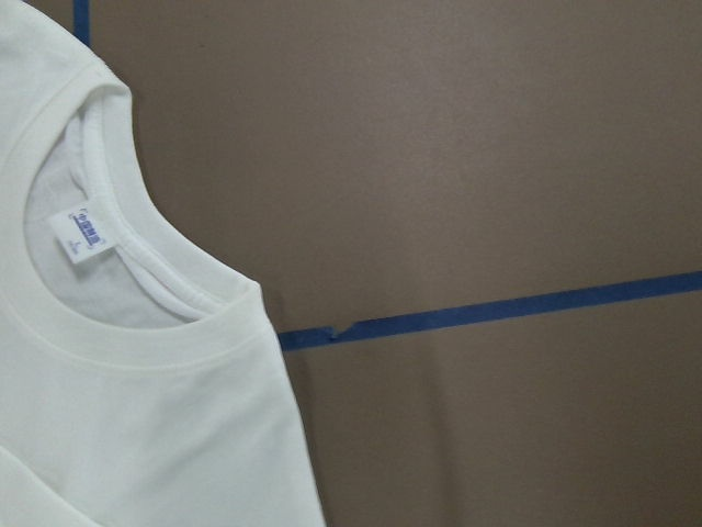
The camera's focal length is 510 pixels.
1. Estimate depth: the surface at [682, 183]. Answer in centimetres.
28.7
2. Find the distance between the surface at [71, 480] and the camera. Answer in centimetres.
25.4
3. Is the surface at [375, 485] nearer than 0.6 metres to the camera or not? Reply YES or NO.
YES
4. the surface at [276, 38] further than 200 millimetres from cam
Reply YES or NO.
YES
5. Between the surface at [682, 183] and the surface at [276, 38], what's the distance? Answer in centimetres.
25.3
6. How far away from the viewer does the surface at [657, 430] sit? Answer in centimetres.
25.6
